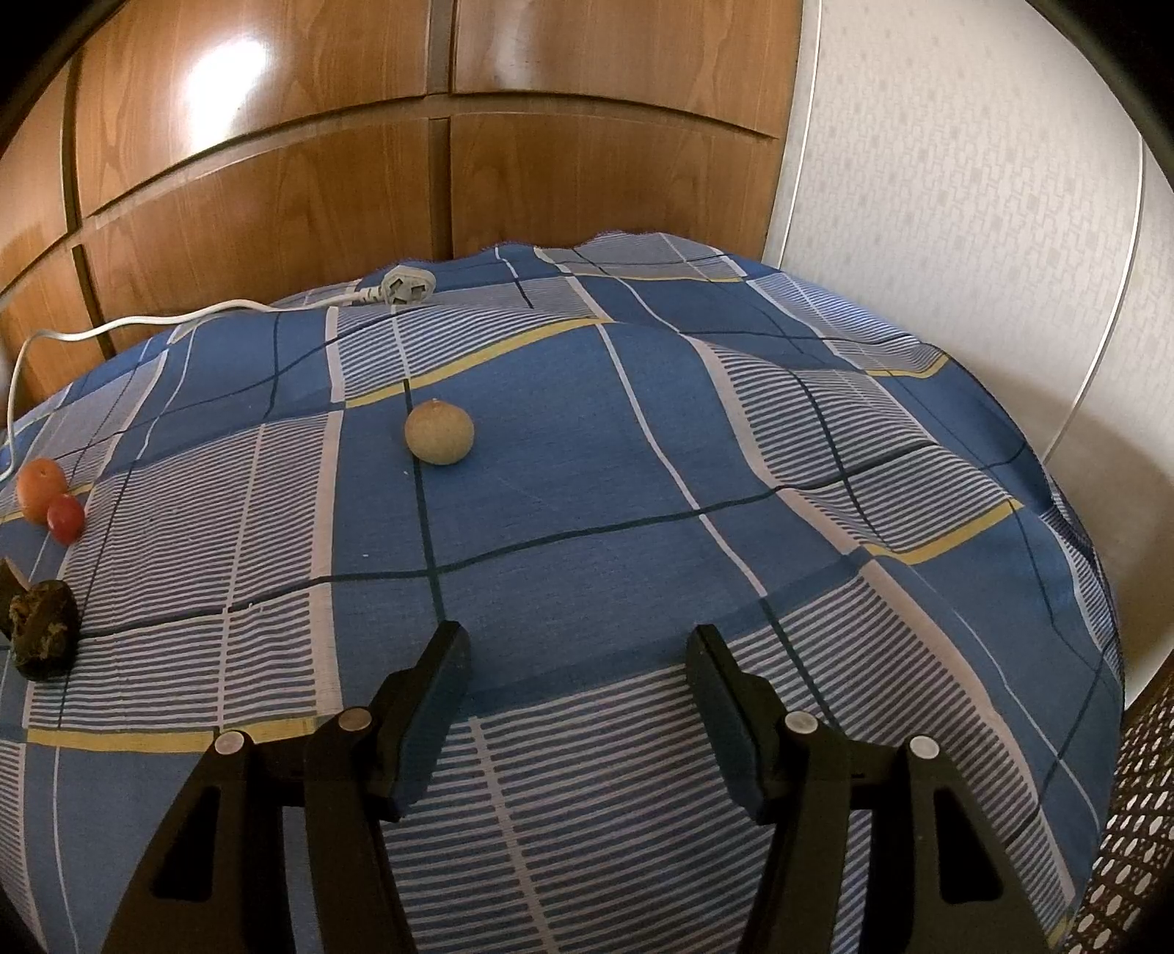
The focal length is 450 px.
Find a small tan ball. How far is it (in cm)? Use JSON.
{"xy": [438, 432], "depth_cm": 16.0}
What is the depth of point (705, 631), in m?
0.107
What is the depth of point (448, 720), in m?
0.091
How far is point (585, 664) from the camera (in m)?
0.118
